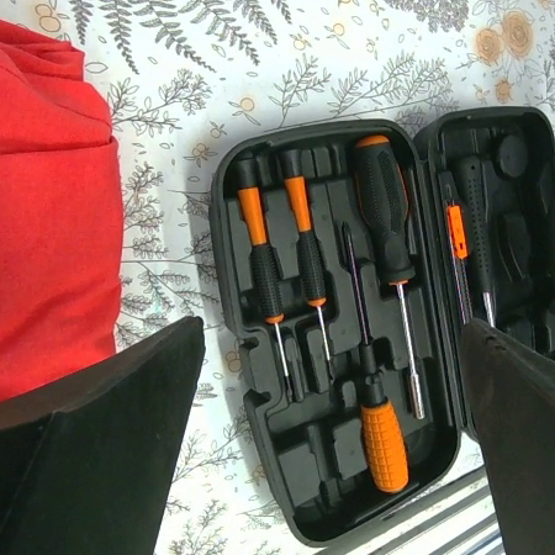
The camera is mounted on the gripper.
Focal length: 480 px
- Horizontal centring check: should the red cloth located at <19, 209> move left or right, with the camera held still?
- Right.
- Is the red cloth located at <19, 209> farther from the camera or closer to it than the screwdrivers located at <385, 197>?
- Closer.
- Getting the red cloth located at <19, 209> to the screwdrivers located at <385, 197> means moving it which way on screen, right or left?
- Right.
